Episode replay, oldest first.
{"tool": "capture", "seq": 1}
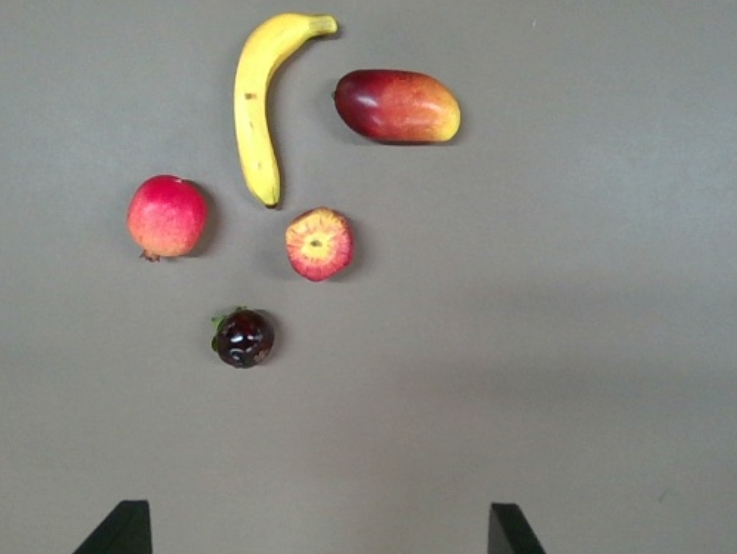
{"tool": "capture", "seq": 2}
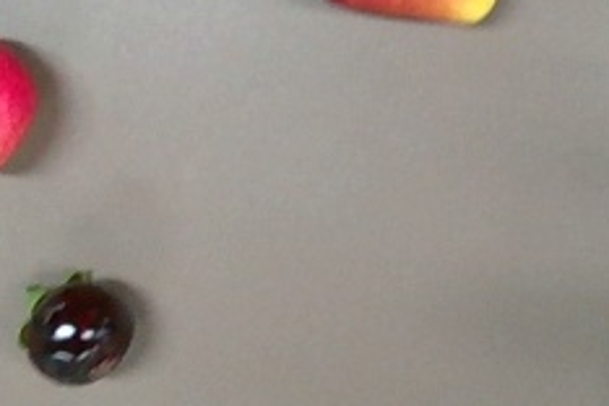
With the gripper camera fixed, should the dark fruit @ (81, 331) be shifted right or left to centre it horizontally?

Right

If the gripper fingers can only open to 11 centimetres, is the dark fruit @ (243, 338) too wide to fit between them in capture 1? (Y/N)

N

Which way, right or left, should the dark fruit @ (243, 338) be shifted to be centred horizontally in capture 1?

Right

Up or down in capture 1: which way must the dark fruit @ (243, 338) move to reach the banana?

Up

